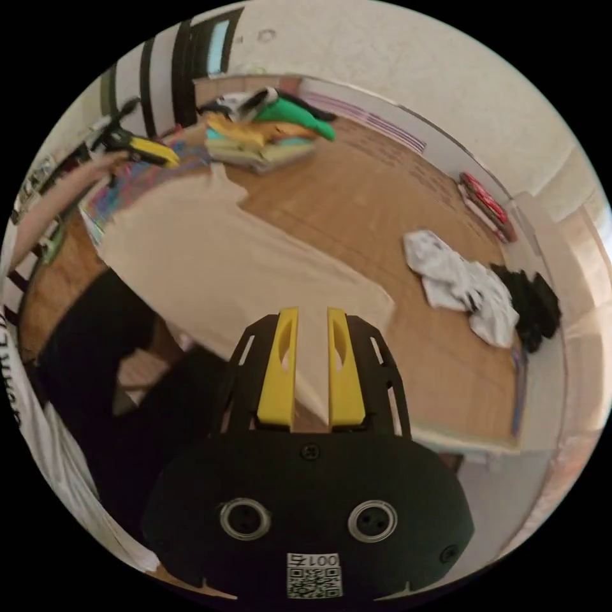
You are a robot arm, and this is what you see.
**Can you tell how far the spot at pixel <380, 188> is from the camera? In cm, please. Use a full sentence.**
The spot at pixel <380, 188> has a depth from the camera of 62 centimeters.

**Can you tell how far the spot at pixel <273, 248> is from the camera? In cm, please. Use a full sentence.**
The spot at pixel <273, 248> has a depth from the camera of 38 centimeters.

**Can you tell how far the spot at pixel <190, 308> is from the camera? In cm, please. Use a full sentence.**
The spot at pixel <190, 308> has a depth from the camera of 29 centimeters.

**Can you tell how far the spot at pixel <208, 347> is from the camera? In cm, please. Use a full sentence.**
The spot at pixel <208, 347> has a depth from the camera of 28 centimeters.

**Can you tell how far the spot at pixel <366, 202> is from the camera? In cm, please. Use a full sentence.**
The spot at pixel <366, 202> has a depth from the camera of 55 centimeters.

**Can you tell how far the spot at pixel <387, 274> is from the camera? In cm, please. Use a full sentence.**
The spot at pixel <387, 274> has a depth from the camera of 44 centimeters.

